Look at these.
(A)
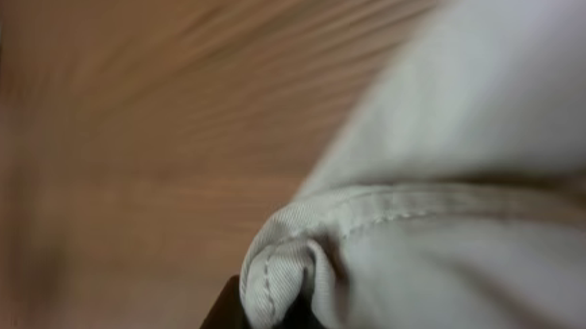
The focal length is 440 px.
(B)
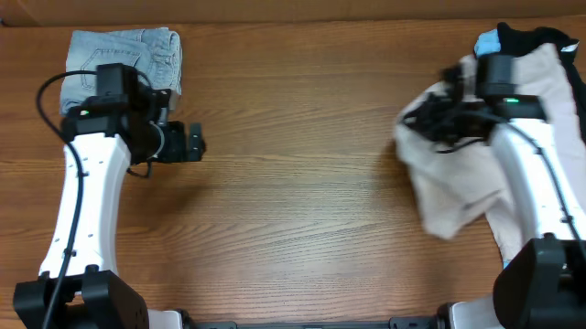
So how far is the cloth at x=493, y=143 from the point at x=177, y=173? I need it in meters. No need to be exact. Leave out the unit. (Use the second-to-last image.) 0.23
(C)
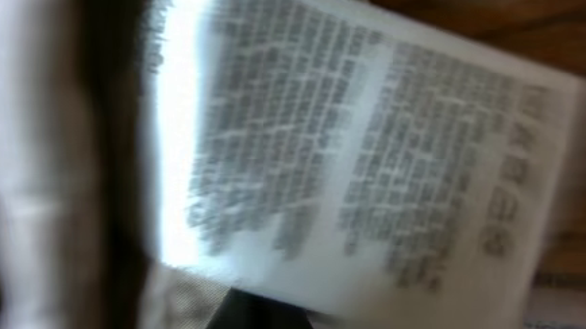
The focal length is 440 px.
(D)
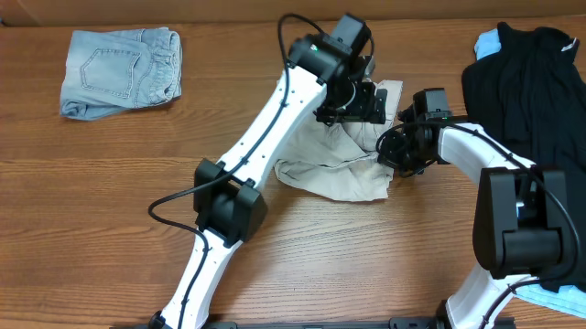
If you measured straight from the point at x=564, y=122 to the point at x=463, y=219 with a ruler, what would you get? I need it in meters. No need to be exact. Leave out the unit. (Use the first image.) 0.07
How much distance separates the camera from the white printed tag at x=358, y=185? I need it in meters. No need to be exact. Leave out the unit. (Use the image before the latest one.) 0.08
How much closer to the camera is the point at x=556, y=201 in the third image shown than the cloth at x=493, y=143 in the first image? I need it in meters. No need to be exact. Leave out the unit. 0.15
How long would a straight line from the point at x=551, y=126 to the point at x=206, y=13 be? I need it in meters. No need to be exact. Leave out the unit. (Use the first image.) 0.22
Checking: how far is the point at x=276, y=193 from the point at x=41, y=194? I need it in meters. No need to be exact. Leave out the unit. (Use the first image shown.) 0.32
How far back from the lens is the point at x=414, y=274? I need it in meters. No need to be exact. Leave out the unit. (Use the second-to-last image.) 0.08
